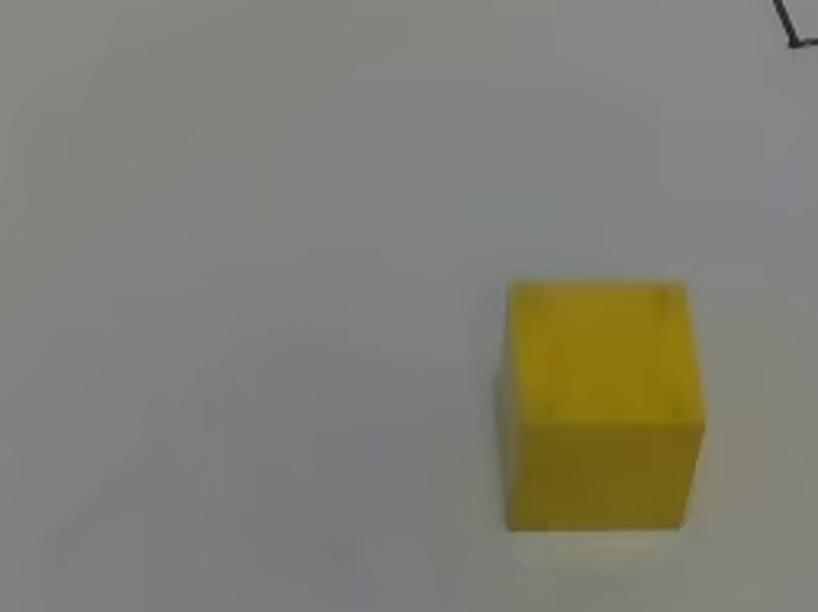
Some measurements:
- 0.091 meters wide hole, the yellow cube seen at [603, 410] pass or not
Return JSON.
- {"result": true}
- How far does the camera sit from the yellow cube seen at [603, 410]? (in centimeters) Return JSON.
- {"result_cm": 41.2}
